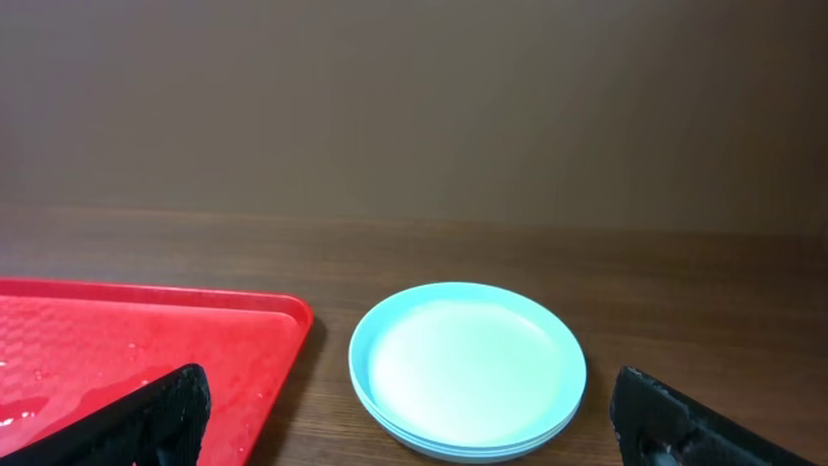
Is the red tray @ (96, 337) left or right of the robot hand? Left.
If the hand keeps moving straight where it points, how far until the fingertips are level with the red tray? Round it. 23 cm.
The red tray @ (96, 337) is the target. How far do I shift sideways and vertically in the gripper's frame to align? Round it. 29 cm left, then 18 cm down.
